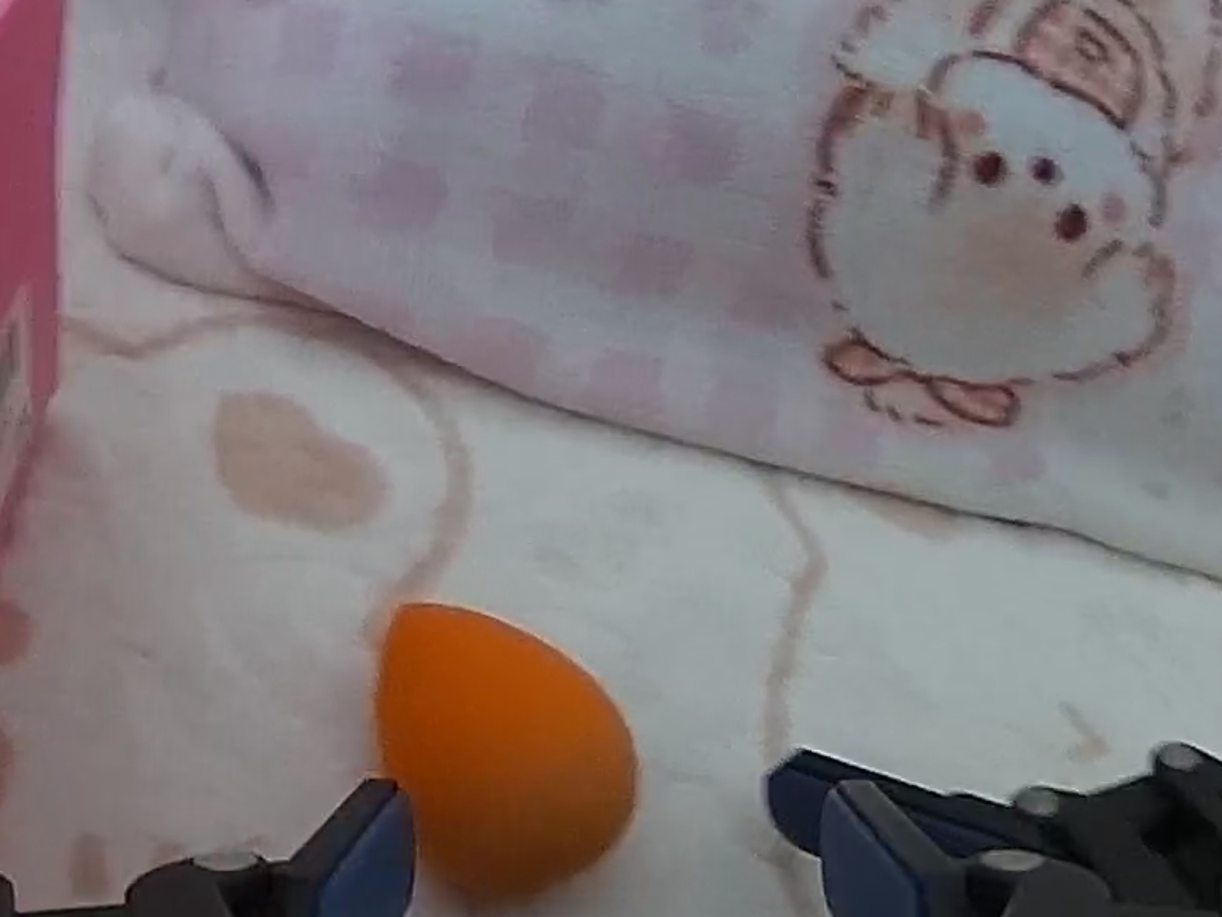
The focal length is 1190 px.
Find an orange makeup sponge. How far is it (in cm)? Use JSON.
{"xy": [511, 757], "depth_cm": 18.2}
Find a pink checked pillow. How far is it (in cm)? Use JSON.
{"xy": [1173, 53], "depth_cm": 24.6}
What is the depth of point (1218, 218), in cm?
26.0
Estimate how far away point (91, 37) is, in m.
0.279
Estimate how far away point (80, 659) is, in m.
0.195
